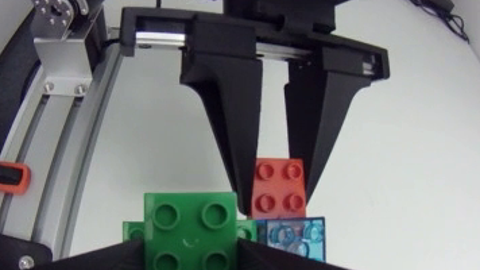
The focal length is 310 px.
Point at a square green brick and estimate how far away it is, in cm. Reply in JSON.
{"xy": [190, 226], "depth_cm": 10.2}
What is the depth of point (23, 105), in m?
0.315
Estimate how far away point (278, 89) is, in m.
0.380
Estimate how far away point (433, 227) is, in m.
0.304
